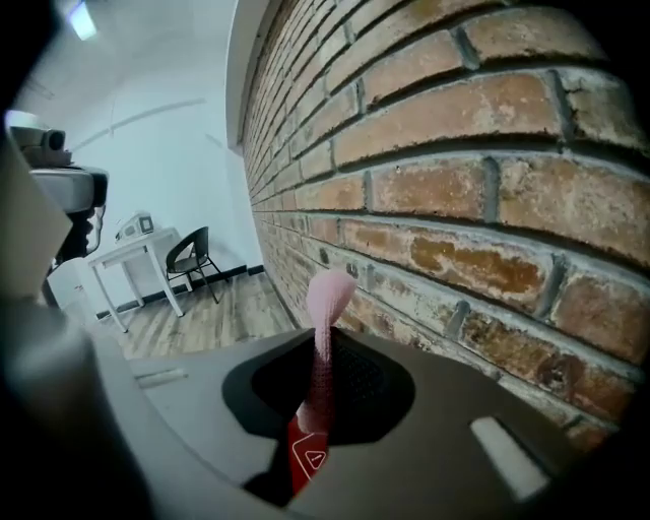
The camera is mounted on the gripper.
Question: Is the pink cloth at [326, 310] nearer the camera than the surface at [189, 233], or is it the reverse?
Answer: the pink cloth at [326, 310]

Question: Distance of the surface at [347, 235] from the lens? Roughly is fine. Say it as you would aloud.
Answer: twenty-three centimetres

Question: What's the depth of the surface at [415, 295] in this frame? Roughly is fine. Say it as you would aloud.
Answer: fifteen centimetres

